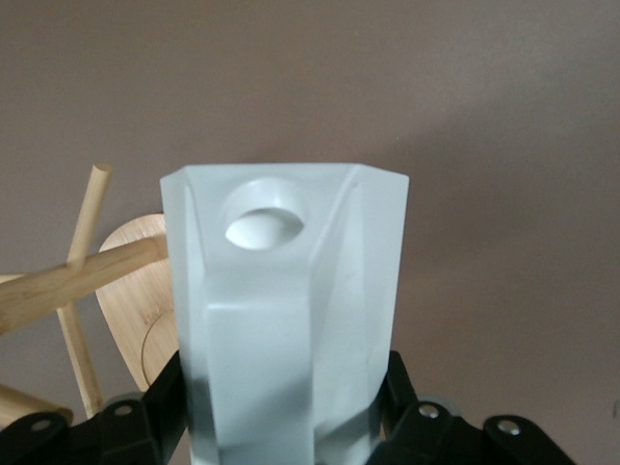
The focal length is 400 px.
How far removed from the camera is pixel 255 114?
37.8cm

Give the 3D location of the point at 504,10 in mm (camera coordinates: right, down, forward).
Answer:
(180, -205, 368)

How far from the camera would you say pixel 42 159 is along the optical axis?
383 millimetres

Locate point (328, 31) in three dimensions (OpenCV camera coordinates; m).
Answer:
(0.017, -0.186, 0.371)

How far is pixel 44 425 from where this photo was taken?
0.10 metres

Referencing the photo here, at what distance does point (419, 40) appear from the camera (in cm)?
37.1

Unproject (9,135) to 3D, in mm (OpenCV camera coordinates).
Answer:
(-285, -92, 381)

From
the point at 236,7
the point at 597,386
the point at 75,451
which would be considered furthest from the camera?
the point at 597,386

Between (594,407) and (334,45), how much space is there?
17.46 inches

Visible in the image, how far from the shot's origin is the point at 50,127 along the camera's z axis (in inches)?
14.96

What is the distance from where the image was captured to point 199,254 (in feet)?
0.43

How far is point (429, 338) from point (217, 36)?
35.3 cm

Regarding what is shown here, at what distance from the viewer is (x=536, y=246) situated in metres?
0.39

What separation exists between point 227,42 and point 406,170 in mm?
205

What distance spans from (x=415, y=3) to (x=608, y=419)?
1.493 feet

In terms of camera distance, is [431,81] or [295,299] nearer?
[295,299]

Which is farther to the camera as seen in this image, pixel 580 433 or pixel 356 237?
pixel 580 433

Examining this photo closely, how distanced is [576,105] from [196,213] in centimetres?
39.6

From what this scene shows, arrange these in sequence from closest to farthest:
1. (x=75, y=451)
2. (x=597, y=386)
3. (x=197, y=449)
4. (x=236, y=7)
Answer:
(x=75, y=451) → (x=197, y=449) → (x=236, y=7) → (x=597, y=386)

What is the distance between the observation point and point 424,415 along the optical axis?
0.359 feet

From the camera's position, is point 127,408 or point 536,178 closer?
point 127,408

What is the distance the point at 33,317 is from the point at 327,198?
185 mm

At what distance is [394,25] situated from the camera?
37.0cm
